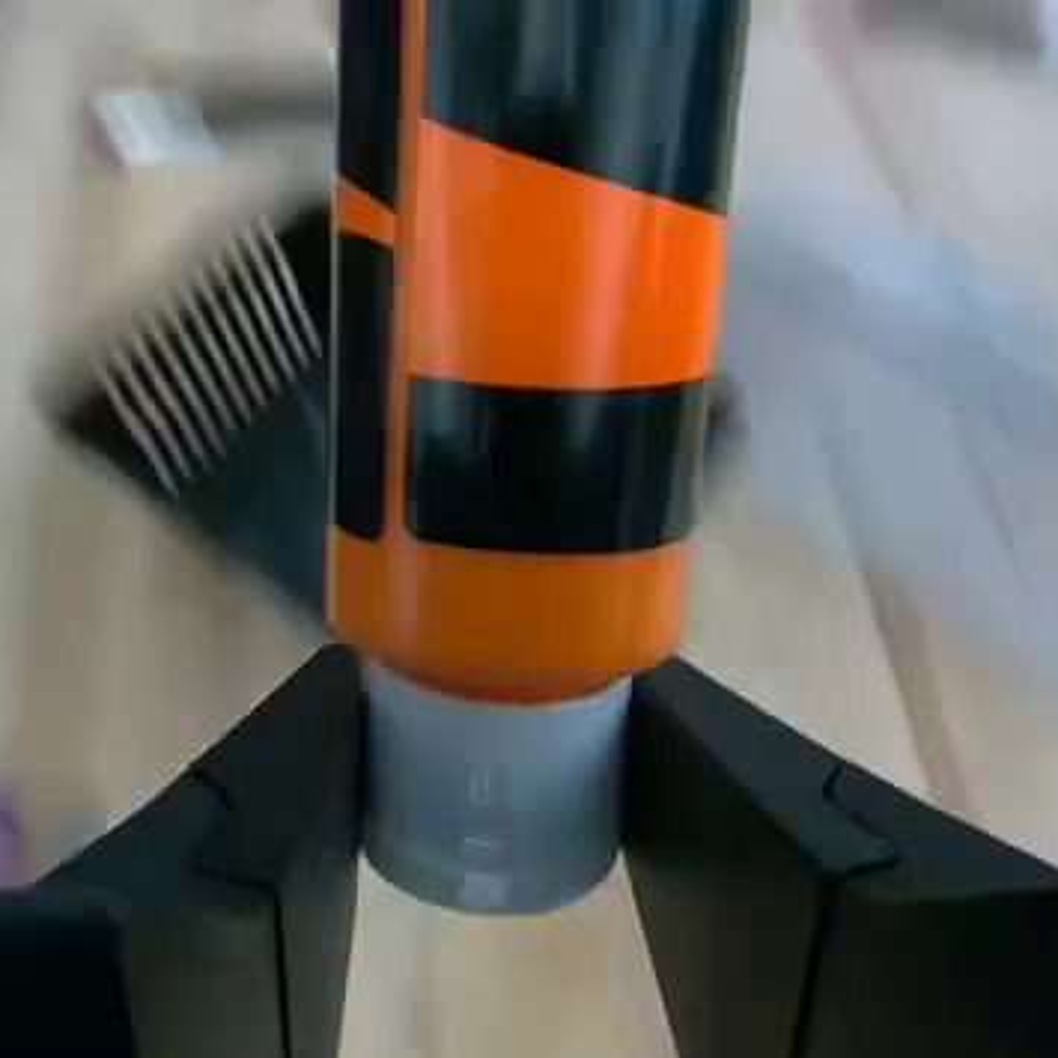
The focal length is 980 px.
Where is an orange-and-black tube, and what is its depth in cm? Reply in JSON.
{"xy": [531, 108], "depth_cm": 7.2}
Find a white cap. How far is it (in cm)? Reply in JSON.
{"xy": [493, 832], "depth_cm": 8.9}
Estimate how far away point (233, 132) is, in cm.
38.9
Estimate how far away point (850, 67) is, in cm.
38.4
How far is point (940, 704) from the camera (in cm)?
26.1
